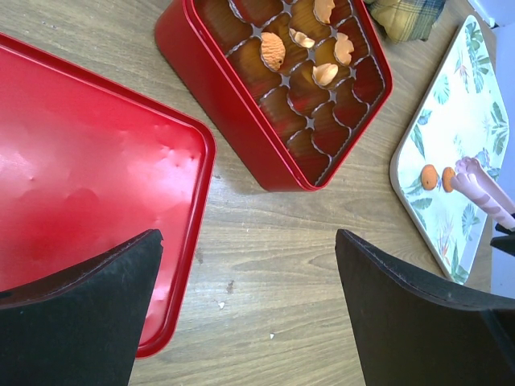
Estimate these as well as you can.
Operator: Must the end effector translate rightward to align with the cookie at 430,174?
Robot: yes
